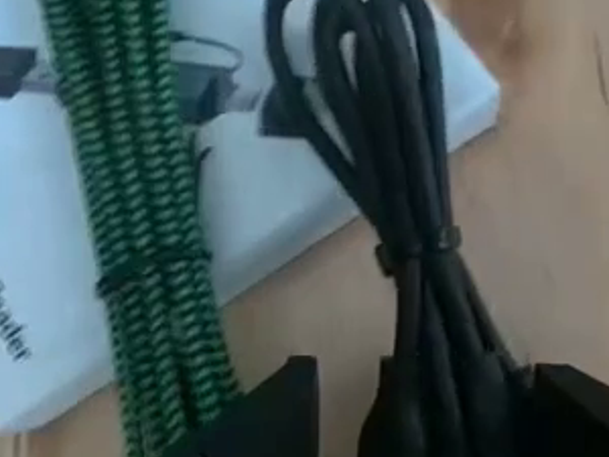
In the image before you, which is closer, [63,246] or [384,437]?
[384,437]

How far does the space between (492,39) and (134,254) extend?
0.280 feet

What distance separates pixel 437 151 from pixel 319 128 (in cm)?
2.2

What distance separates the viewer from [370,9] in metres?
0.11

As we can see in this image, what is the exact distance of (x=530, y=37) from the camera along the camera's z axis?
13.8 cm

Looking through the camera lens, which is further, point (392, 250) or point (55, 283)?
point (55, 283)

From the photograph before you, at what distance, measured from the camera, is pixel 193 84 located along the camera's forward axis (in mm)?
133

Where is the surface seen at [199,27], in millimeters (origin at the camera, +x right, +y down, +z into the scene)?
(-20, -40, 137)

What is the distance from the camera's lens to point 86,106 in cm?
12.6

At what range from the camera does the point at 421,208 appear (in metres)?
0.10

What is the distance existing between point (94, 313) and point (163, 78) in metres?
0.04

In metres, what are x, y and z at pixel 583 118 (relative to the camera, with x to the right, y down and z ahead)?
(0.057, -0.022, 0.130)

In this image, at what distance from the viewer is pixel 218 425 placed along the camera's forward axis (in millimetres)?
79

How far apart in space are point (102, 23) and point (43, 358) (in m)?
0.06

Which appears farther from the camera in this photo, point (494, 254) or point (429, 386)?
point (494, 254)

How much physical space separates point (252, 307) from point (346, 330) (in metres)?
0.02

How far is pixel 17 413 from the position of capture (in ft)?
0.41

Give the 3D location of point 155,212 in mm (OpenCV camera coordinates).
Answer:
(-25, -3, 117)

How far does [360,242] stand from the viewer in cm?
13.2

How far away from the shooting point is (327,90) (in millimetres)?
112
